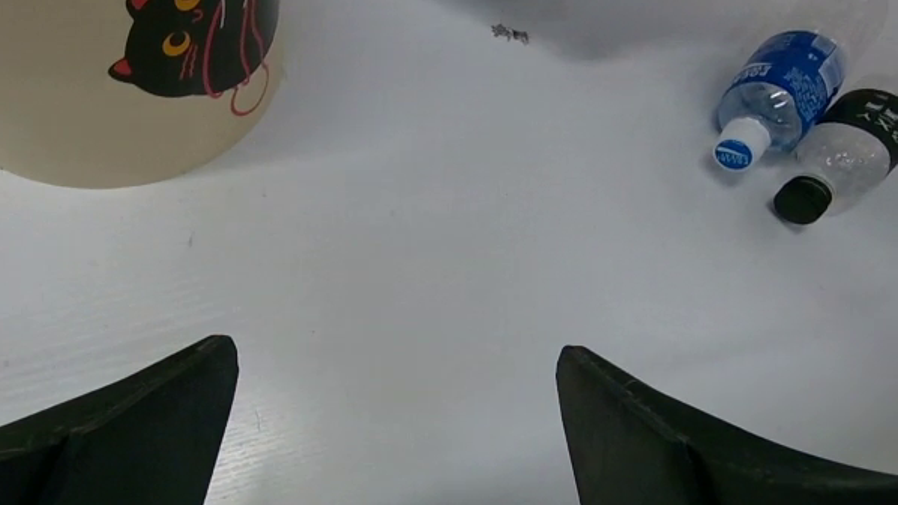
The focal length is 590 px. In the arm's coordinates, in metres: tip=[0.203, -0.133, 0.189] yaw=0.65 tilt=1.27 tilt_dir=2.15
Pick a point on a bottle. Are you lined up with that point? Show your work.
Bottle: pixel (789, 80)
Going straight down, the gripper lands at: (332, 442)
Offset right in the picture ~ 0.284 m
Offset up in the picture ~ 0.240 m
Picture right, in the arm's axes = (cos(yaw), sin(yaw)) = (cos(0.65), sin(0.65)) = (0.796, 0.605)
Picture up, in the arm's axes = (-sin(yaw), cos(yaw)) = (-0.605, 0.796)
Move = offset right * picture right + offset up * picture up = 0.284 * (0.796, 0.605) + 0.240 * (-0.605, 0.796) = (0.081, 0.363) m
New position = tip + move = (0.203, -0.133) + (0.081, 0.363) = (0.284, 0.230) m
Distance to move = sqrt(0.081**2 + 0.363**2) = 0.372 m
Lined up (within 0.02 m)? 0.372 >= 0.02, so no
